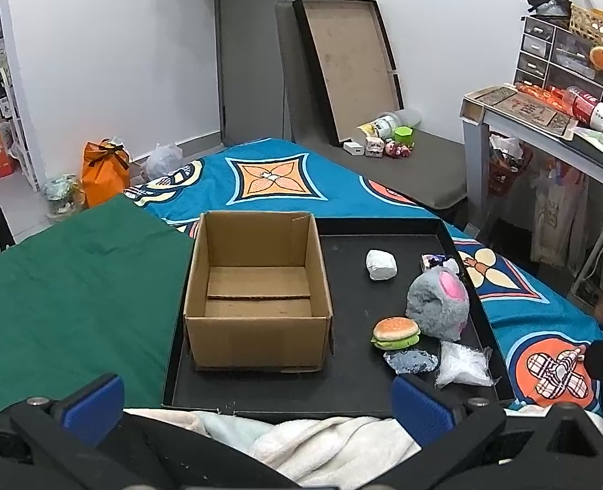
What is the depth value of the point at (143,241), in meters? 0.662 meters
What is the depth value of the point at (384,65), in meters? 1.187 meters
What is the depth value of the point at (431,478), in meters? 0.061 meters
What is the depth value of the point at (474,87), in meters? 1.039 meters
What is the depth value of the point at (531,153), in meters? 0.912 meters
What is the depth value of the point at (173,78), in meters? 1.680 meters
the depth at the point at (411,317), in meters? 0.521 meters
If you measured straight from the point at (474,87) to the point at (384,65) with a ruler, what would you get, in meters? 0.297 meters
